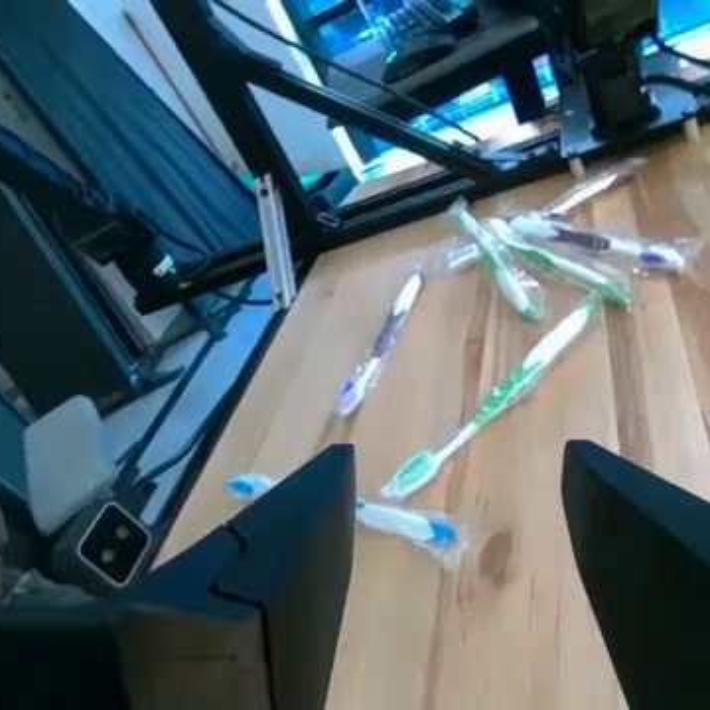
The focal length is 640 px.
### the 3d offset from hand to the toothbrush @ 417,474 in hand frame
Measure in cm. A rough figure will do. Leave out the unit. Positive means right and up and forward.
(-1, -15, +24)

